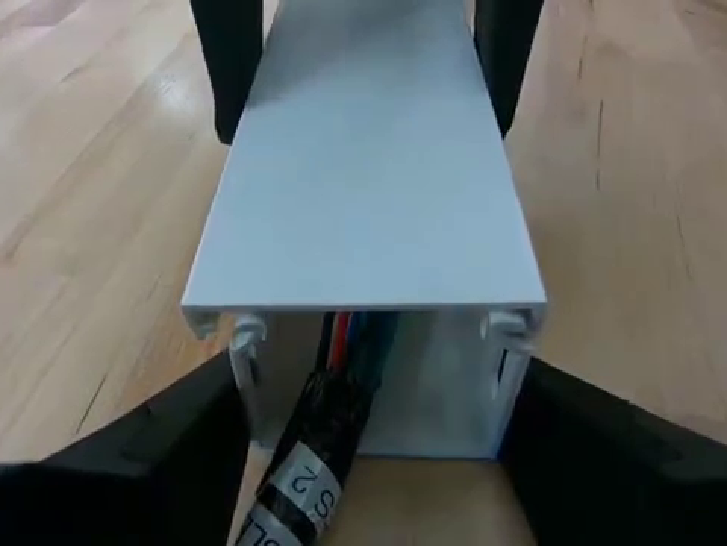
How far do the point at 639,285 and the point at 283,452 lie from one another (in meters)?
0.111

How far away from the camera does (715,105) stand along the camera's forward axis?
0.192m

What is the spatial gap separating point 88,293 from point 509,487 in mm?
133

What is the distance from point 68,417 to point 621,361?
14.4 centimetres

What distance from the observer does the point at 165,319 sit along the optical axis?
0.462 ft

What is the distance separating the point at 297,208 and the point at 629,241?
117mm

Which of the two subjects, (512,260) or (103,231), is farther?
(103,231)

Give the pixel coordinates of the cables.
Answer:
(344,378)

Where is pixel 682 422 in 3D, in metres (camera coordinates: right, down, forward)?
(0.073, 0.034, 0.117)

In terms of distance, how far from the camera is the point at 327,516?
91mm

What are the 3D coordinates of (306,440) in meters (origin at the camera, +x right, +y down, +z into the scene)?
(-0.011, 0.032, 0.094)

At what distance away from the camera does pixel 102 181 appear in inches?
7.37

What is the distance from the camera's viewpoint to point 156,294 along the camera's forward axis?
0.147 m

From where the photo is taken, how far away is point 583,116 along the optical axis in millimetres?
192

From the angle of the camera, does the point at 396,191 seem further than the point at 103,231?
No

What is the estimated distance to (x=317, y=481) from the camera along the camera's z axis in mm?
90

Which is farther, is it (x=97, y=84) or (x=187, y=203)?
(x=97, y=84)

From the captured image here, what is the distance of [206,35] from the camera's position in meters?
0.105
